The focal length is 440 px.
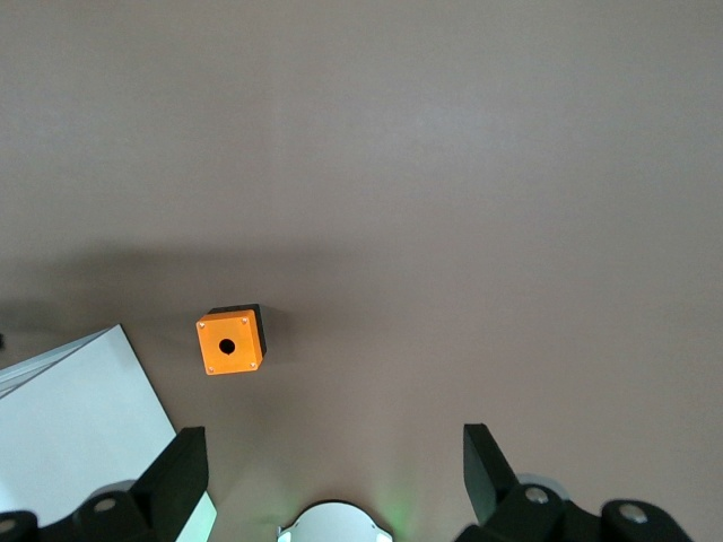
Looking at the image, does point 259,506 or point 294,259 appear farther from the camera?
point 259,506

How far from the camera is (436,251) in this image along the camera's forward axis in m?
0.623

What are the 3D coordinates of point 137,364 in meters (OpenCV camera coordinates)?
(-0.337, 0.136, 0.645)

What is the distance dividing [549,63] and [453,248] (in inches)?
10.71

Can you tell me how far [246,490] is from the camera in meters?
0.712

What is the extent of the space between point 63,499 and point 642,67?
0.847 m

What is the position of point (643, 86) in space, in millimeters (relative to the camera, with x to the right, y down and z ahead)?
(370, -247, 574)

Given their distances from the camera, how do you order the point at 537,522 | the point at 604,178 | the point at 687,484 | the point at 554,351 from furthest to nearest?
1. the point at 687,484
2. the point at 554,351
3. the point at 604,178
4. the point at 537,522

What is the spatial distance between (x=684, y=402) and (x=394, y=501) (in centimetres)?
48.4

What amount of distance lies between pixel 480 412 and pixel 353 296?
27.4cm

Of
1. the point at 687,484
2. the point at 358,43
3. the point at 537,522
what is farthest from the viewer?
the point at 687,484

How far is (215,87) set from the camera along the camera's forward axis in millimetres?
575

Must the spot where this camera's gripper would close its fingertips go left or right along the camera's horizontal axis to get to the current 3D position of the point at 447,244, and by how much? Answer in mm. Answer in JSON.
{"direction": "right", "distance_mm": 130}

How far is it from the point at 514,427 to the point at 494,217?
33.4 centimetres

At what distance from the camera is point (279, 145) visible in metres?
0.591

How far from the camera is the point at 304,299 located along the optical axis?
63.9cm

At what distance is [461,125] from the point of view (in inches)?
23.04

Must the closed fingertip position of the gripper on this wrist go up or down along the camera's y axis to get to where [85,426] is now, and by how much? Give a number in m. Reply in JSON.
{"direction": "down", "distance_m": 0.118}

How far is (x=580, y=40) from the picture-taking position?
0.561 meters

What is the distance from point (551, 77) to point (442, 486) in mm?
633

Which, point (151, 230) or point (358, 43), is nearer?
point (358, 43)

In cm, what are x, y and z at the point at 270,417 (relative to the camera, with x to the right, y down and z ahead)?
(-14.6, 22.6, 68.1)

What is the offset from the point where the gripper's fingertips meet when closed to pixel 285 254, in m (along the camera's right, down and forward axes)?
(-0.102, -0.086, 0.461)

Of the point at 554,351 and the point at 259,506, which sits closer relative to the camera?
the point at 554,351

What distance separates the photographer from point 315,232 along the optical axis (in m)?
0.618

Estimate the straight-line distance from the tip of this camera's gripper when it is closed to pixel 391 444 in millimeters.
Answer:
573

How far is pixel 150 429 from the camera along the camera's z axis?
622 millimetres
